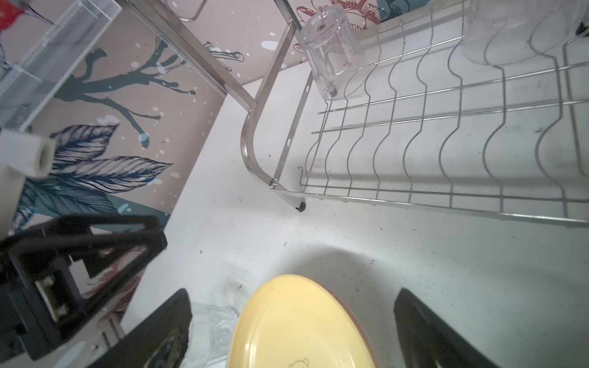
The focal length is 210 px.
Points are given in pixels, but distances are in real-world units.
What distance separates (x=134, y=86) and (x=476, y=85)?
757 millimetres

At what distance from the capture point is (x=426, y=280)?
21.8cm

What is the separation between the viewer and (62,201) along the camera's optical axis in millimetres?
482

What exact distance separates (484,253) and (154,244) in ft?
1.00

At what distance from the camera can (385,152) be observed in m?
0.30

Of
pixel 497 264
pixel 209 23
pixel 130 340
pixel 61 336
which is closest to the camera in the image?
pixel 130 340

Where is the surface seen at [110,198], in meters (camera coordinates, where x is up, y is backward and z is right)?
(-0.044, -0.547, -0.487)

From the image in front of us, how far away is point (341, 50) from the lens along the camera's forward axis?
0.917 ft

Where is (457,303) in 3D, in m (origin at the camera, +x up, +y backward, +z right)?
(-0.110, -0.198, 0.157)

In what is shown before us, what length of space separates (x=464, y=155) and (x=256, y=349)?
33.7 cm

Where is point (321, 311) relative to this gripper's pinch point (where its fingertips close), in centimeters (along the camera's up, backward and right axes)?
(-7.6, -12.0, 3.0)

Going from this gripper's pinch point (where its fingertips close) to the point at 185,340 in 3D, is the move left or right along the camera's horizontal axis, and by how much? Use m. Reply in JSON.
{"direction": "left", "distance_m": 0.047}

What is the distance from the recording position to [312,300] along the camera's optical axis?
0.22m

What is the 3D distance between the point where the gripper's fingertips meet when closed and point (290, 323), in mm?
182

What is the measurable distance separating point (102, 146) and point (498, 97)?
78.8 cm

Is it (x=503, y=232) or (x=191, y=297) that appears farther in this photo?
(x=191, y=297)

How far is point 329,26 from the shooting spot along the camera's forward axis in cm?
27.2

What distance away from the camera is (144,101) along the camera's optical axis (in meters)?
0.59

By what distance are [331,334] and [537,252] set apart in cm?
19.8

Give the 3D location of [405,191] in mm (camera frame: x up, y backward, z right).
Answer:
(-12, -264, 142)

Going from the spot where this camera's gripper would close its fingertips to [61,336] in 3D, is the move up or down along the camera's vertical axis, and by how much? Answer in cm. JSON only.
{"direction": "down", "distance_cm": 4.1}

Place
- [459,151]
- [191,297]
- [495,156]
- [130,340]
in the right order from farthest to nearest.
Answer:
[191,297], [459,151], [495,156], [130,340]

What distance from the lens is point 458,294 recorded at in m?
0.20

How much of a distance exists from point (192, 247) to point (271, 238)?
0.23 meters

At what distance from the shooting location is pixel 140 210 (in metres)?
0.60

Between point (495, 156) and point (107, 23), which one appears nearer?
point (495, 156)

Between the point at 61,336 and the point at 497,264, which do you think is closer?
the point at 61,336
